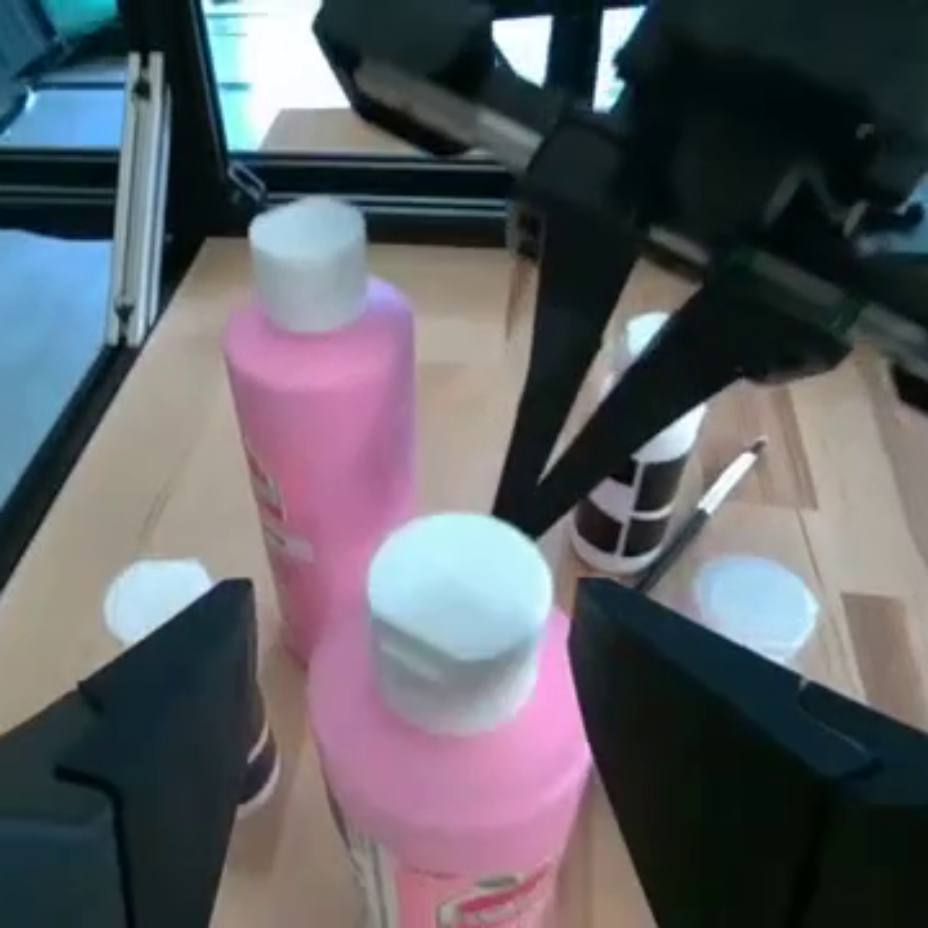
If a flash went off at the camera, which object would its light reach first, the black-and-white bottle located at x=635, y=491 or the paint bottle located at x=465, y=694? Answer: the paint bottle
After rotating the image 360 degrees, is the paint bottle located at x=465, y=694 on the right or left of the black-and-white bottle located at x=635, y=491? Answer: left
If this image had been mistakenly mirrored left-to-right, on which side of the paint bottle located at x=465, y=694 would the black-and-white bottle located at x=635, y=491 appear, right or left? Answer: left
